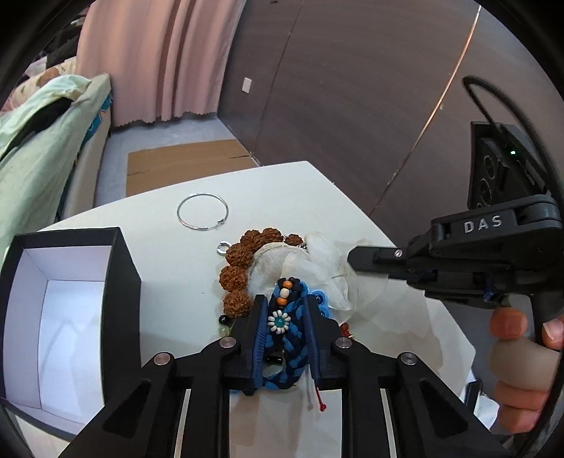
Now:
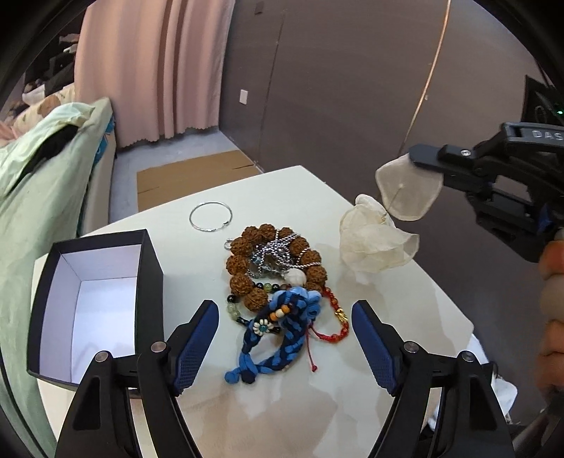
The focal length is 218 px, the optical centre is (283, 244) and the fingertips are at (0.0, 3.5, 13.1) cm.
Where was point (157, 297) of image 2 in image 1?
[131, 308]
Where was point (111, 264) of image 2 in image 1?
[79, 264]
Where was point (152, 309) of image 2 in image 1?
[124, 323]
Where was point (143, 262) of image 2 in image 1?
[113, 267]
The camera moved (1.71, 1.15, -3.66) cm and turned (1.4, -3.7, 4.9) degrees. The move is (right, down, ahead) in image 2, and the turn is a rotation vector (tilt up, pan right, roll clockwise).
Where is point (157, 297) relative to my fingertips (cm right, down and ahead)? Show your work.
Same point in image 1: (131, 308)
Lens distortion: too large to triangulate
Depth by eye ≈ 14.5 cm
Right of the camera ≈ -9.9 cm
Down from the camera ≈ 4.1 cm
Offset = (right, down, depth) - fingertips = (-9.9, 4.1, 14.5) - (0.0, 3.5, 13.1) = (-9.9, 0.6, 1.4) cm
Between the fingers? no
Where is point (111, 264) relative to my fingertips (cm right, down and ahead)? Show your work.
Same point in image 1: (79, 264)
Lens distortion: too large to triangulate
Depth by eye ≈ 14.0 cm
Right of the camera ≈ -14.5 cm
Down from the camera ≈ 1.6 cm
Offset = (right, down, depth) - fingertips = (-14.5, 1.6, 14.0) - (0.0, 3.5, 13.1) = (-14.5, -1.9, 0.9) cm
Between the fingers? no
